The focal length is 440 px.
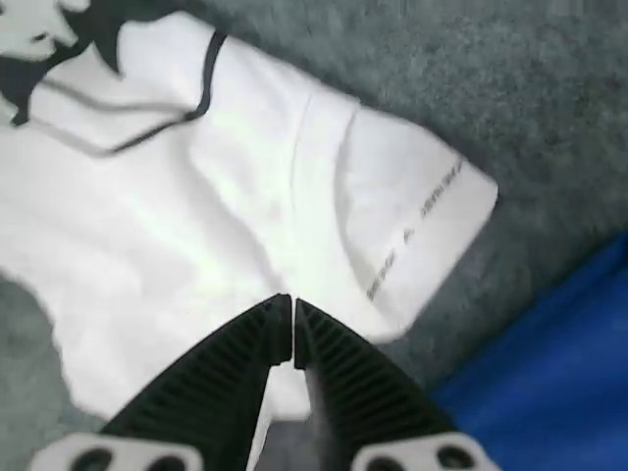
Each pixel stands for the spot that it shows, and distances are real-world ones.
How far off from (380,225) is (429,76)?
0.226ft

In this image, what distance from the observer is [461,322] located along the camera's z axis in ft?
0.754

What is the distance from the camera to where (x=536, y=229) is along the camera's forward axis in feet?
0.708

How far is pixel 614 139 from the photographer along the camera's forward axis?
0.205 m

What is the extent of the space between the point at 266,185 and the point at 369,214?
4.7cm

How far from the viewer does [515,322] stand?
22.3 cm

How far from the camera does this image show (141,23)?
0.183 meters

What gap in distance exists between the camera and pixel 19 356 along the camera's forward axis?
8.90 inches

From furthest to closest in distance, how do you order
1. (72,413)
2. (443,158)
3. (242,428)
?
(72,413) → (443,158) → (242,428)

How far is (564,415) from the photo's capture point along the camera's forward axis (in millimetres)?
209

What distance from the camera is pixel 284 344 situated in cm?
12.3

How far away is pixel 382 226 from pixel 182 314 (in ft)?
0.357

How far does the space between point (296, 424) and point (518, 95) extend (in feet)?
0.658

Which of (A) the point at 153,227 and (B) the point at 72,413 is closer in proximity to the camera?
(A) the point at 153,227

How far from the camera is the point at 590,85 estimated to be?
0.197m

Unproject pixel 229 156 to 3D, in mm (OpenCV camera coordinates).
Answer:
(-42, -35, 195)

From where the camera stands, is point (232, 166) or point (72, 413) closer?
point (232, 166)

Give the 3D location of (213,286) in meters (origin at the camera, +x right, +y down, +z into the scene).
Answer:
(-0.052, 0.024, 0.210)

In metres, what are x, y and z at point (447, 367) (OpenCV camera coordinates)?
(0.067, 0.070, 0.238)

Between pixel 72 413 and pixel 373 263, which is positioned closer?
pixel 373 263

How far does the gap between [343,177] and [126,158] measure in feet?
0.316

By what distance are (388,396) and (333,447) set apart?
0.052 ft

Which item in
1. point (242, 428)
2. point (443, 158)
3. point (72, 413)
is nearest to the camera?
point (242, 428)
